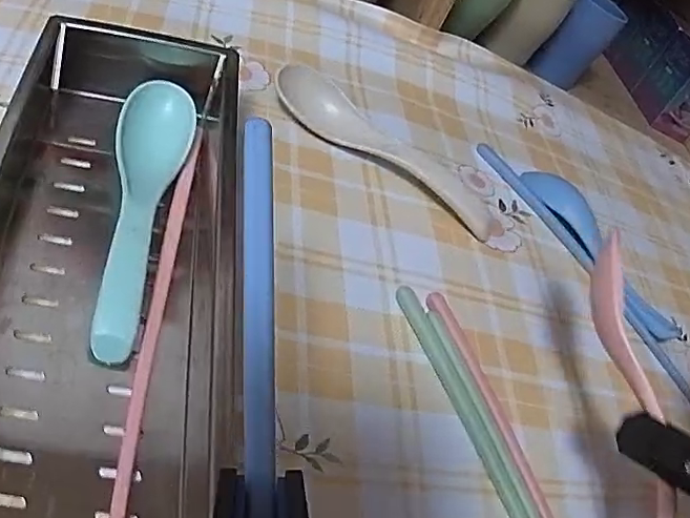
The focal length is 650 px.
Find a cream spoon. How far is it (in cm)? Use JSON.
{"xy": [377, 147], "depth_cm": 35.0}
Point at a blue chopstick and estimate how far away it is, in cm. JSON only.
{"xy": [257, 295], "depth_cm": 14.5}
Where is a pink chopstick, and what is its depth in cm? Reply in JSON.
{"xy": [147, 357], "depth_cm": 23.7}
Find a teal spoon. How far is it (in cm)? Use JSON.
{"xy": [142, 211], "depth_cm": 25.6}
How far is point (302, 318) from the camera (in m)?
0.28
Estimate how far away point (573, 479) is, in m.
0.27
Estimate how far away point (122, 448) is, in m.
0.22
